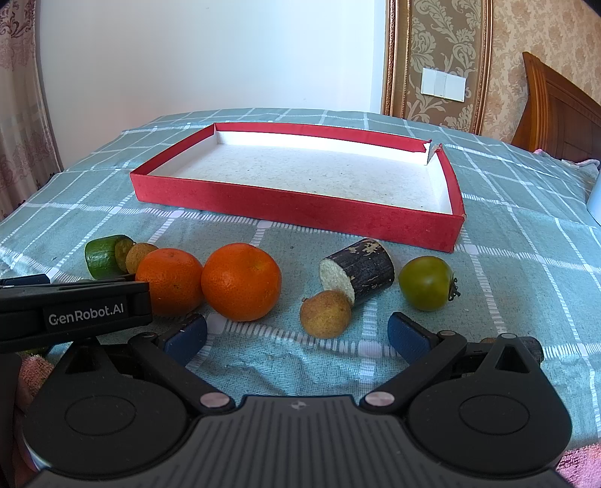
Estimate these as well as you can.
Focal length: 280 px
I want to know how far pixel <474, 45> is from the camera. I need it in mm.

Roughly 586 mm.

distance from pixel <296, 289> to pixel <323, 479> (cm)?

It's about 14.1 cm.

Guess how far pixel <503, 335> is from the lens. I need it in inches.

The depth is 3.0 in.

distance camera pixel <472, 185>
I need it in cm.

30.6 cm.

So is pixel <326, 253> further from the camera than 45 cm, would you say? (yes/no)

no

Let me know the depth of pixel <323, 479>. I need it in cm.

Maybe 3.5 cm.

